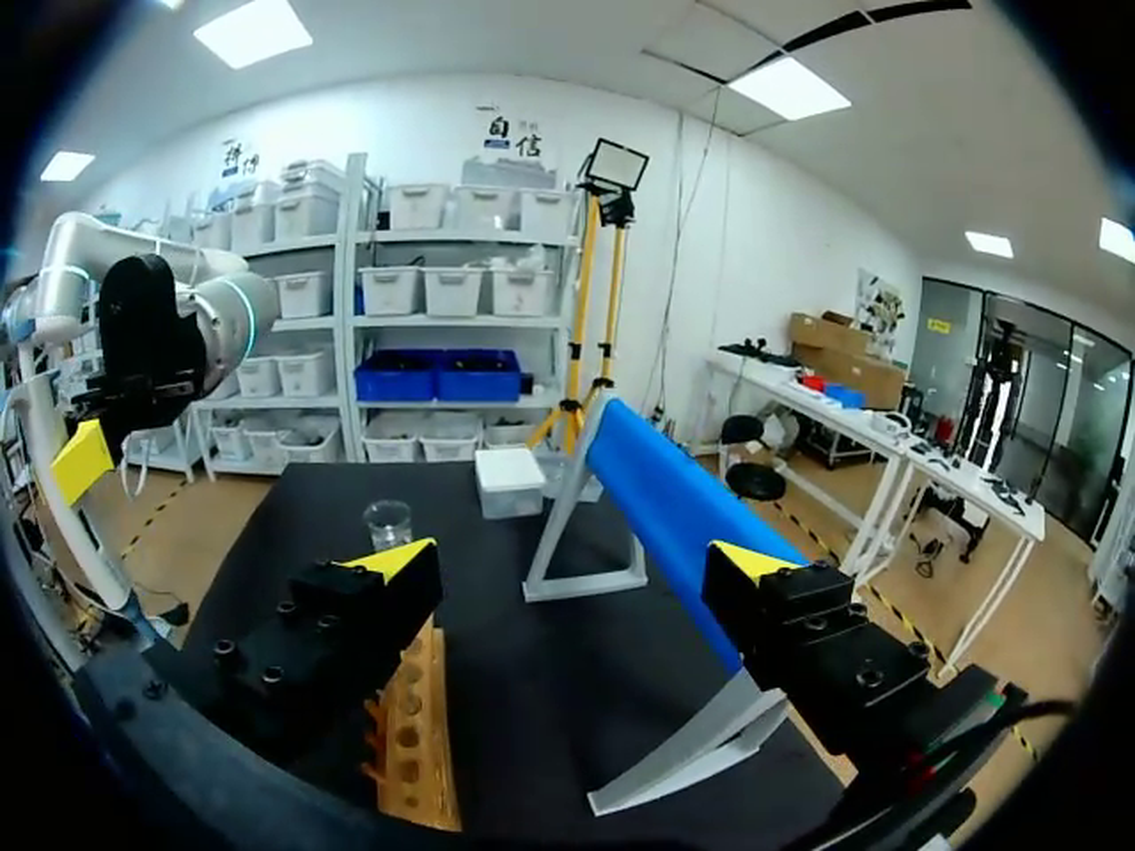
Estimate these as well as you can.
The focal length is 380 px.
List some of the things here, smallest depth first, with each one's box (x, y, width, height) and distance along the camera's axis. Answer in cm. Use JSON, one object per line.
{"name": "clear glass cup", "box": [364, 500, 49, 53], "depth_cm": 44.6}
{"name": "white storage bin", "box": [475, 449, 69, 70], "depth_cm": 58.6}
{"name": "white storage bin", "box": [275, 184, 65, 57], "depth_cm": 127.4}
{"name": "white storage bin", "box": [387, 184, 62, 46], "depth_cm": 144.1}
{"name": "white storage bin", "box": [275, 271, 57, 48], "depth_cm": 145.9}
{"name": "white storage bin", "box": [236, 356, 44, 41], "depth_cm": 147.9}
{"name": "white storage bin", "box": [358, 266, 62, 50], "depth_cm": 153.4}
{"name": "white plastic box", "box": [275, 349, 60, 48], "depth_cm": 156.1}
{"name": "white storage bin", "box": [454, 186, 62, 44], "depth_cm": 156.7}
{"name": "white storage bin", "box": [422, 268, 62, 49], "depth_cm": 158.3}
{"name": "black stool", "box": [718, 415, 68, 87], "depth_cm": 162.6}
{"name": "blue storage bin", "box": [355, 349, 85, 53], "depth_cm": 163.5}
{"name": "white storage bin", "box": [520, 190, 55, 53], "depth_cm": 164.6}
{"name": "white storage bin", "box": [493, 269, 60, 47], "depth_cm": 168.4}
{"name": "blue storage bin", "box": [438, 349, 83, 53], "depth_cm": 172.5}
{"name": "white storage bin", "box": [278, 417, 64, 46], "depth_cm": 178.9}
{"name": "white storage bin", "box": [362, 411, 64, 52], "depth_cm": 192.8}
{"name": "cardboard box", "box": [789, 314, 82, 41], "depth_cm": 268.4}

